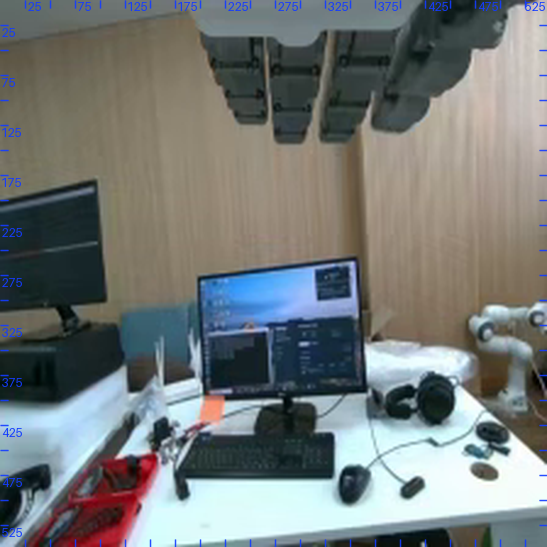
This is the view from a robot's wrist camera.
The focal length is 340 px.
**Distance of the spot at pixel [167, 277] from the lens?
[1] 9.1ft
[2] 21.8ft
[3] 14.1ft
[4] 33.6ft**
[1]

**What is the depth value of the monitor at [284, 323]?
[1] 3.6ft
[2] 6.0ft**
[1]

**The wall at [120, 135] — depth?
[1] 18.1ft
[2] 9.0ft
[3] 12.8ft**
[2]

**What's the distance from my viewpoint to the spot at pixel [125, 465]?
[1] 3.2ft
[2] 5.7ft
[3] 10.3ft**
[1]

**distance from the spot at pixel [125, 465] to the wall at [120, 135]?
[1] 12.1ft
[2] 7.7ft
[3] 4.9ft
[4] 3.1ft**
[2]

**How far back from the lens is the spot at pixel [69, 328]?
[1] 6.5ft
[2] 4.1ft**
[2]

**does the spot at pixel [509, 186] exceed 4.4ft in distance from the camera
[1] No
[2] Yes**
[2]

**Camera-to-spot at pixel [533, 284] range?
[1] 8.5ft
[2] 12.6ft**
[1]

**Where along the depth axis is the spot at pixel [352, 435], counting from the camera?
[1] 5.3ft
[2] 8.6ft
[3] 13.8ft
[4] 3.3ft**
[4]

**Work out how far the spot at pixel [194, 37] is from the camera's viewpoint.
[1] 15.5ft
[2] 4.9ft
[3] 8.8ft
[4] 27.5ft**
[3]

